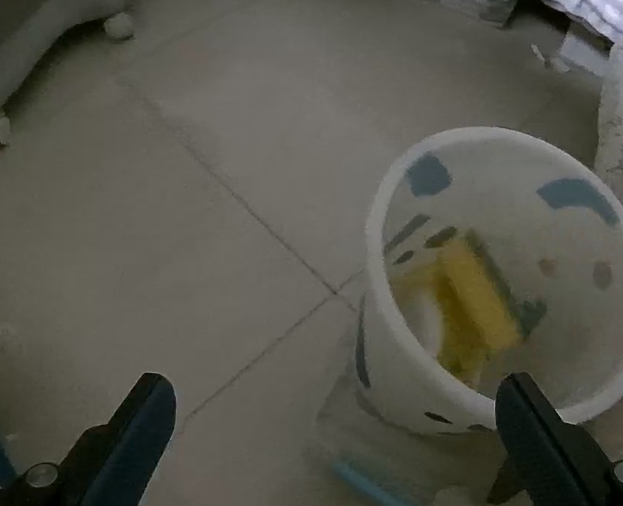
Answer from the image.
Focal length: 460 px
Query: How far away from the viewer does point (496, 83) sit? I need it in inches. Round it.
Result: I'd say 29 in.
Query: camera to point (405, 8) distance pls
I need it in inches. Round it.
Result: I'd estimate 33 in.
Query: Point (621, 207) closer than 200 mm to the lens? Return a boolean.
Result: false
